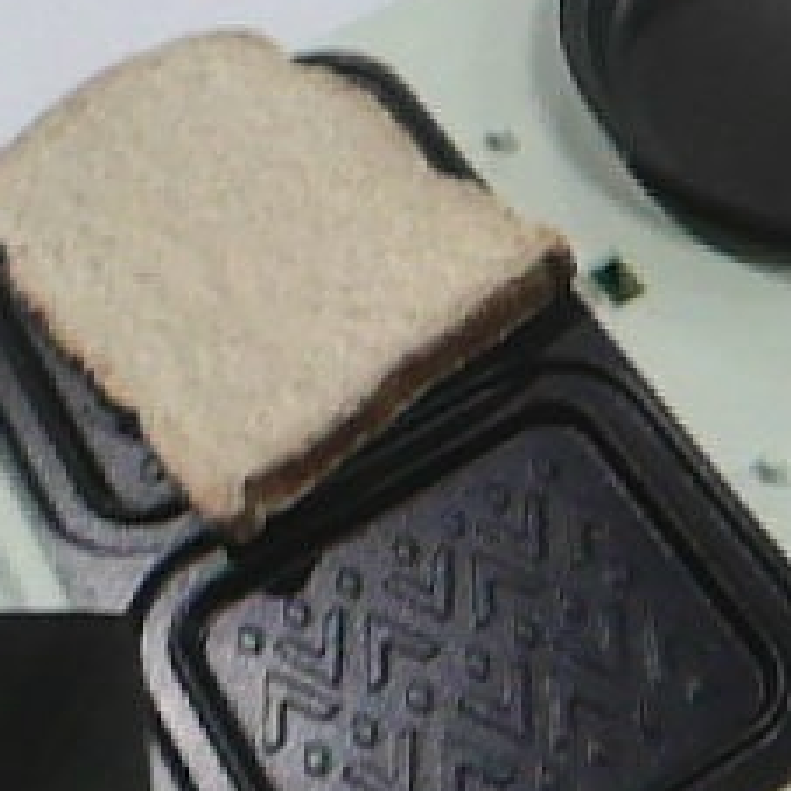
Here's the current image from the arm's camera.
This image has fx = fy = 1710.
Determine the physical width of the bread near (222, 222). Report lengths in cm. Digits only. 9.8
